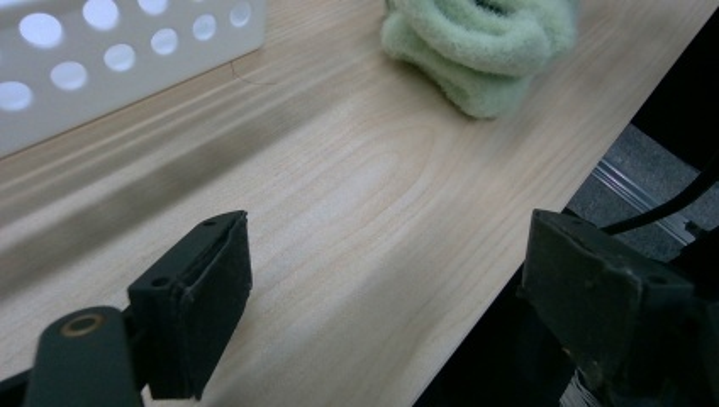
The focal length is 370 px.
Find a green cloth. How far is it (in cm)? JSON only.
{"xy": [480, 44], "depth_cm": 14.0}
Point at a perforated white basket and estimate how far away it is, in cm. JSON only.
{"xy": [94, 53], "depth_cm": 10.7}
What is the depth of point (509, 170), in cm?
15.8
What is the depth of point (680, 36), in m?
0.253
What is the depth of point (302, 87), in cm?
15.5
